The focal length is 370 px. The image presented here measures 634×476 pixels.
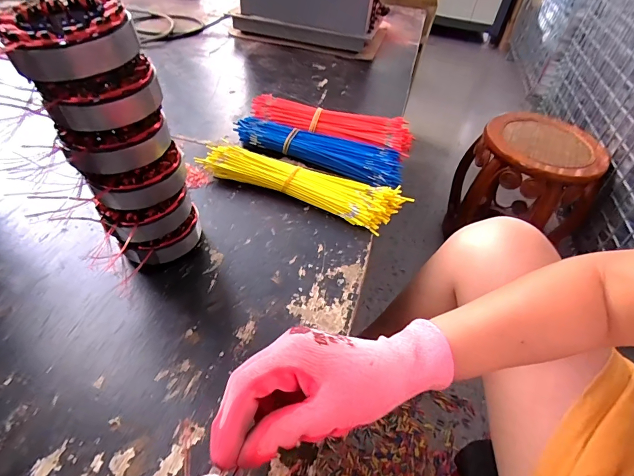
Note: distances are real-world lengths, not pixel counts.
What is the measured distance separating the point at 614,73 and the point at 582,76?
16.8 cm

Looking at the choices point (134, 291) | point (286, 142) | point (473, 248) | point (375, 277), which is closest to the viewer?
point (134, 291)

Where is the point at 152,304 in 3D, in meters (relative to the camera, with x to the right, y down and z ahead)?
(-0.166, 0.067, 0.373)

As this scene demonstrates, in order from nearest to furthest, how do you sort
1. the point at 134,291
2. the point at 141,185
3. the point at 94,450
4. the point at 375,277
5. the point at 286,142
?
the point at 94,450 < the point at 141,185 < the point at 134,291 < the point at 286,142 < the point at 375,277

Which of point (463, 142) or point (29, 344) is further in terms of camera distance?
point (463, 142)

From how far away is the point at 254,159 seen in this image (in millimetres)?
496

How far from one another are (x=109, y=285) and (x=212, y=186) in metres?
0.18

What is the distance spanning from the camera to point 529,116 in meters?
1.05

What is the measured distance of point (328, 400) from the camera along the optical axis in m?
0.23

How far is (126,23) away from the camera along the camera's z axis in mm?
278

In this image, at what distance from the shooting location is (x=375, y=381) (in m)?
0.23

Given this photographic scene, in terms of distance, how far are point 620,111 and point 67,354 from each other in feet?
4.18

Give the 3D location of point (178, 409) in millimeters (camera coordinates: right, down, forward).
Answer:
(-113, 140, 302)

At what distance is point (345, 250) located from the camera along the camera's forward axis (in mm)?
433

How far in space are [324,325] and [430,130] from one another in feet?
5.30

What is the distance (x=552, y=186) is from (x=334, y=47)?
25.27 inches

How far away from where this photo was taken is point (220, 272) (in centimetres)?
40.3

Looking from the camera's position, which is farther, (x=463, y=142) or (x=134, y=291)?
(x=463, y=142)

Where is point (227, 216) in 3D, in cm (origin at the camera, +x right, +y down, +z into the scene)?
(-11.1, -2.6, 46.0)

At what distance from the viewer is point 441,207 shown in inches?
53.42

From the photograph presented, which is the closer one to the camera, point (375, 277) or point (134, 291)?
point (134, 291)

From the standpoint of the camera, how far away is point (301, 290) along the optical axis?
391mm
